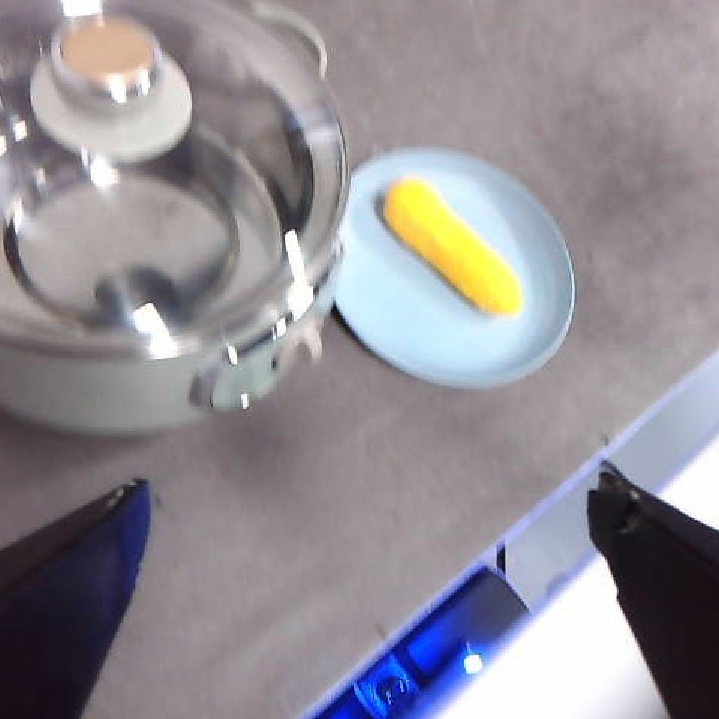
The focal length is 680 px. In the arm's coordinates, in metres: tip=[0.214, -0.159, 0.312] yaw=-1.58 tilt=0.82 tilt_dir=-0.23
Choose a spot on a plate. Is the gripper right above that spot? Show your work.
Plate: pixel (399, 321)
Spot straight below the gripper: (257, 622)
Error right in the picture ≈ 0.088 m
Error up in the picture ≈ 0.206 m
Picture right, in the arm's axes = (cos(yaw), sin(yaw)) = (cos(-1.58), sin(-1.58)) = (-0.009, -1.000)
Picture up, in the arm's axes = (-sin(yaw), cos(yaw)) = (1.000, -0.009)
Move = error right × picture right + error up × picture up = 0.088 × (-0.009, -1.000) + 0.206 × (1.000, -0.009) = (0.205, -0.090) m
New position = tip + move = (0.214, -0.159) + (0.205, -0.090) = (0.419, -0.249) m
Length of the move = √(0.205² + (-0.090)²) = 0.224 m
Lined up (within 0.02 m)? 0.224 ≥ 0.02, so no
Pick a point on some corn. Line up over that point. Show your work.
Corn: pixel (451, 244)
Spot straight below the gripper: (257, 622)
Error right in the picture ≈ 0.123 m
Error up in the picture ≈ 0.260 m
Picture right, in the arm's axes = (cos(yaw), sin(yaw)) = (cos(-1.58), sin(-1.58)) = (-0.009, -1.000)
Picture up, in the arm's axes = (-sin(yaw), cos(yaw)) = (1.000, -0.009)
Move = error right × picture right + error up × picture up = 0.123 × (-0.009, -1.000) + 0.260 × (1.000, -0.009) = (0.259, -0.125) m
New position = tip + move = (0.214, -0.159) + (0.259, -0.125) = (0.473, -0.284) m
Length of the move = √(0.259² + (-0.125)²) = 0.288 m
Lined up to begin with (within 0.02 m)? 0.288 ≥ 0.02, so no
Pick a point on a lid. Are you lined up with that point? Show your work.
Lid: pixel (108, 180)
Spot straight below the gripper: (257, 622)
Error right in the picture ≈ -0.117 m
Error up in the picture ≈ 0.265 m
Picture right, in the arm's axes = (cos(yaw), sin(yaw)) = (cos(-1.58), sin(-1.58)) = (-0.009, -1.000)
Picture up, in the arm's axes = (-sin(yaw), cos(yaw)) = (1.000, -0.009)
Move = error right × picture right + error up × picture up = -0.117 × (-0.009, -1.000) + 0.265 × (1.000, -0.009) = (0.266, 0.115) m
New position = tip + move = (0.214, -0.159) + (0.266, 0.115) = (0.480, -0.044) m
Length of the move = √(0.266² + 0.115²) = 0.290 m
Lined up (within 0.02 m)? 0.290 ≥ 0.02, so no
